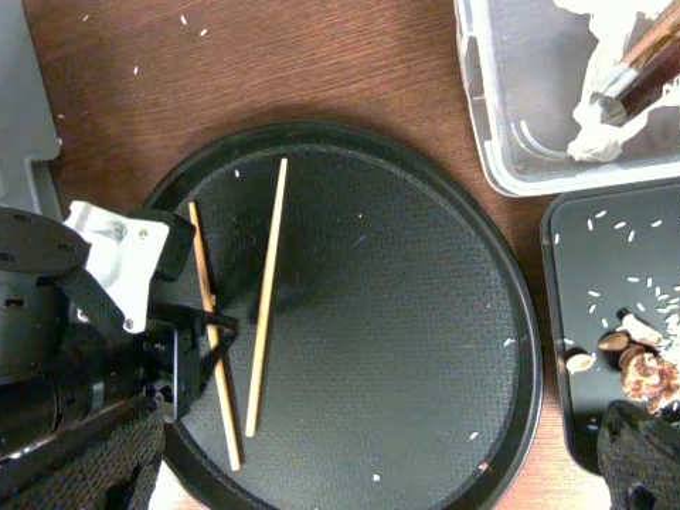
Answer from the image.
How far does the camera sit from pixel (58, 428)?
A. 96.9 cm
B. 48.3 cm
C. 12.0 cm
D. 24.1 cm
D. 24.1 cm
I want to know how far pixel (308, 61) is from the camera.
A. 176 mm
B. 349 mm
B. 349 mm
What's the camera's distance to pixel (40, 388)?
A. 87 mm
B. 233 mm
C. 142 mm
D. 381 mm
B. 233 mm
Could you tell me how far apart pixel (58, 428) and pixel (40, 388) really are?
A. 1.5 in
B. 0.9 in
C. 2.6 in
B. 0.9 in
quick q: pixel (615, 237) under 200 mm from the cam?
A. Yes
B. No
B. No
